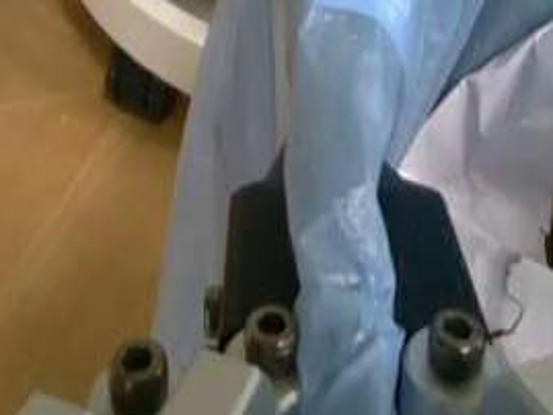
Which lies at the greater depth: point (31, 251) or point (449, 409)? Tell me briefly.
It would be point (31, 251).
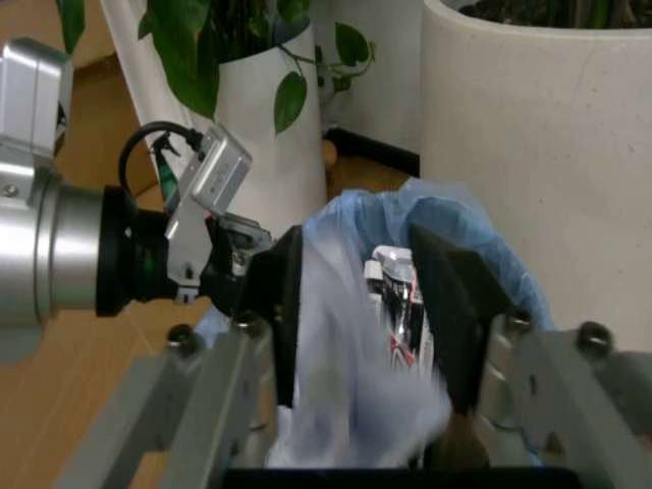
Which lies at the greater depth: point (269, 139) or point (182, 214)? Tell me briefly.
It would be point (269, 139).
